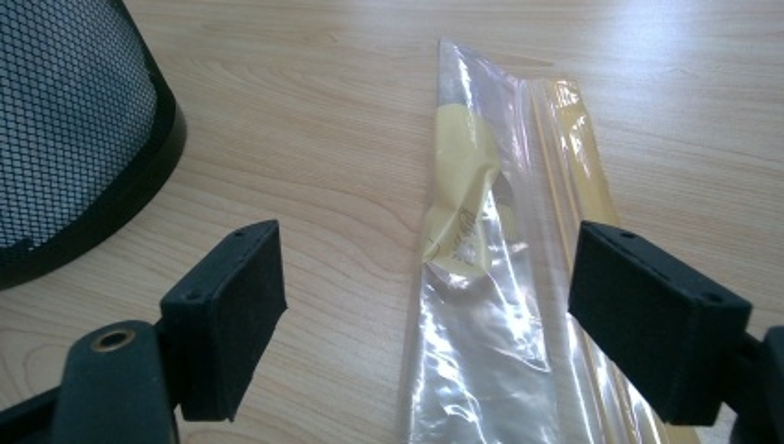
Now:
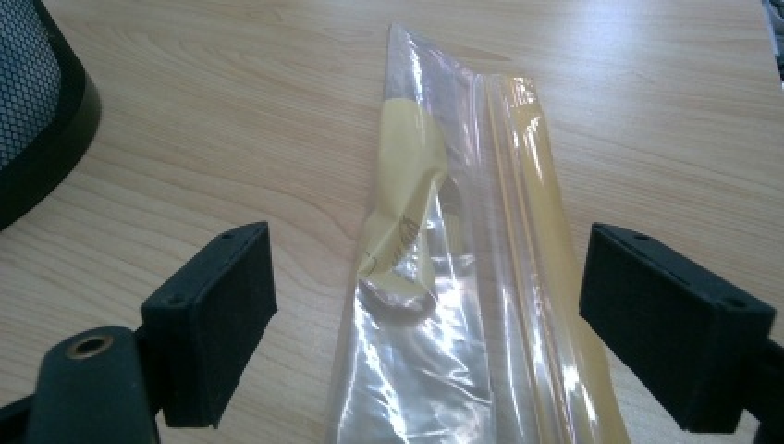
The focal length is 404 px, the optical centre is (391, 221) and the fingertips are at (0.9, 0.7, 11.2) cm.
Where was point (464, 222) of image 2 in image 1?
[516, 213]
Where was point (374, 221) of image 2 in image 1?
[434, 213]
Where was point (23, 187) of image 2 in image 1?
[131, 196]
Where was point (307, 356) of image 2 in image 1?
[380, 333]
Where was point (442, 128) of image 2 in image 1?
[492, 130]
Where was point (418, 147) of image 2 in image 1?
[471, 146]
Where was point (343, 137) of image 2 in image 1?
[399, 143]
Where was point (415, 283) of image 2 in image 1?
[474, 267]
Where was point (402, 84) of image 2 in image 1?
[452, 92]
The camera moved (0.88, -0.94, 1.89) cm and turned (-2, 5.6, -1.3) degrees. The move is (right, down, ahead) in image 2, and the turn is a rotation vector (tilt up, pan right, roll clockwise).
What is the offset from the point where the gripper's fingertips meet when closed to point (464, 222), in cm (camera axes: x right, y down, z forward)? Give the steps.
In image 1: (516, 213)
Lens distortion: small
Without the rotation = (516, 213) rotated by (2, -5.6, 1.3) degrees = (474, 202)
Shift in y = 202 - 222 = -20 px
Pixels from centre = 202 - 221 = -19 px
Depth = (focal length * move down - pixels from centre * move ahead) / shift = (404 * (-0.94) - (-19) * 1.89) / (-20) = (-379.76 - (-35.91)) / (-20) = -343.85 / (-20) = 17.2 cm
Right of the camera = (x - centre x) * depth / focal length = (464 - 391) * 17.2 / 404 = 3.1 cm
Down from the camera = (y - centre y) * depth / focal length = (222 - 221) * 17.2 / 404 = 0.0 cm
Offset = (right, down, depth) - fingertips = (3.1, 0.0, 17.2) - (0.9, 0.7, 11.2) = (2.2, -0.7, 6.0) cm
Between the fingers? no
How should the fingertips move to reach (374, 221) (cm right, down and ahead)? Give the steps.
In image 1: (434, 213)
Lens distortion: small
Without the rotation = (434, 213) rotated by (2, -5.6, 1.3) degrees = (395, 199)
Shift in y = 199 - 221 = -22 px
Pixels from centre = 199 - 221 = -22 px
Depth = (focal length * move down - pixels from centre * move ahead) / shift = (404 * (-0.94) - (-22) * 1.89) / (-22) = (-379.76 - (-41.58)) / (-22) = -338.18 / (-22) = 15.4 cm
Right of the camera = (x - centre x) * depth / focal length = (374 - 391) * 15.4 / 404 = -0.6 cm
Down from the camera = (y - centre y) * depth / focal length = (221 - 221) * 15.4 / 404 = 0.0 cm
Offset = (right, down, depth) - fingertips = (-0.6, 0.0, 15.4) - (0.9, 0.7, 11.2) = (-1.5, -0.7, 4.2) cm
Between the fingers? no
